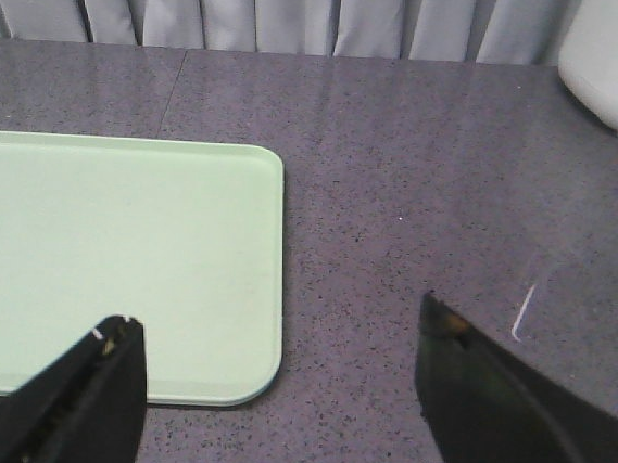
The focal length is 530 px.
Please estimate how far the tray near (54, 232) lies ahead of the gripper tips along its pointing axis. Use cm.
Roughly 27.9cm ahead of the tips.
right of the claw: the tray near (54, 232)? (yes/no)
No.
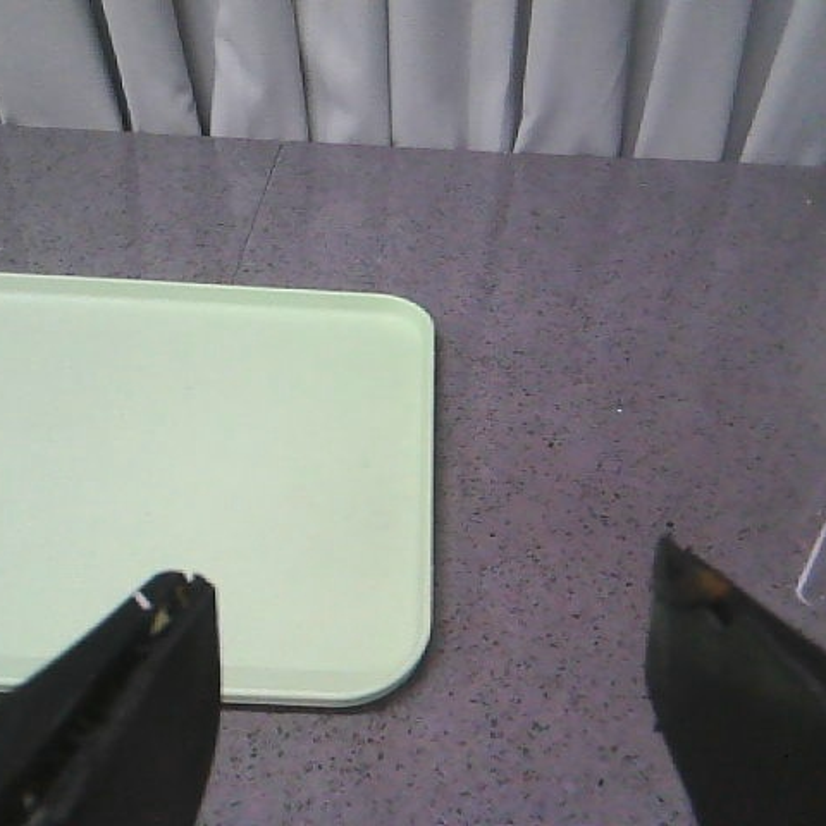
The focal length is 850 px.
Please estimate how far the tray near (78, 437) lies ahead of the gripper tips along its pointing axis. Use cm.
Roughly 27.7cm ahead of the tips.
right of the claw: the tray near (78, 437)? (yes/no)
No.
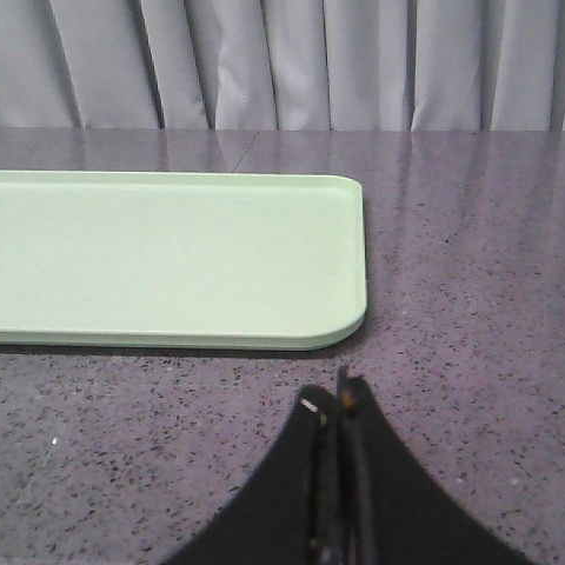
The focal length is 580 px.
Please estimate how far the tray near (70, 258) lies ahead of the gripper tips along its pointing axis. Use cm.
Roughly 25.8cm ahead of the tips.
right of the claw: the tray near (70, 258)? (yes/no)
No.
